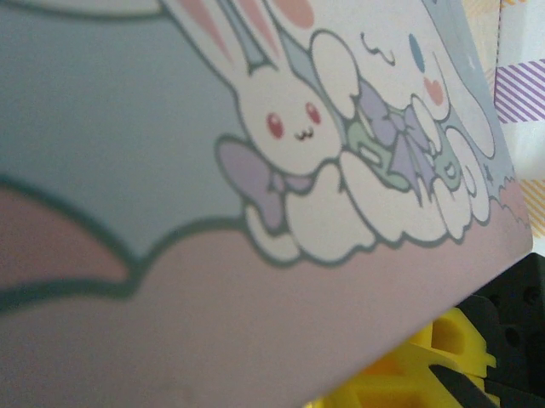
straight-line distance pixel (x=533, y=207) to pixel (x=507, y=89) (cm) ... 18.7
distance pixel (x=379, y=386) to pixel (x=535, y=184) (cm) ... 58.8
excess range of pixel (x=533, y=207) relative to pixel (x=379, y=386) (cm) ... 44.5
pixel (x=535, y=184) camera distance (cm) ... 49.8
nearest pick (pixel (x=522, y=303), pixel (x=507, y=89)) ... pixel (x=522, y=303)
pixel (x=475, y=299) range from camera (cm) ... 11.1
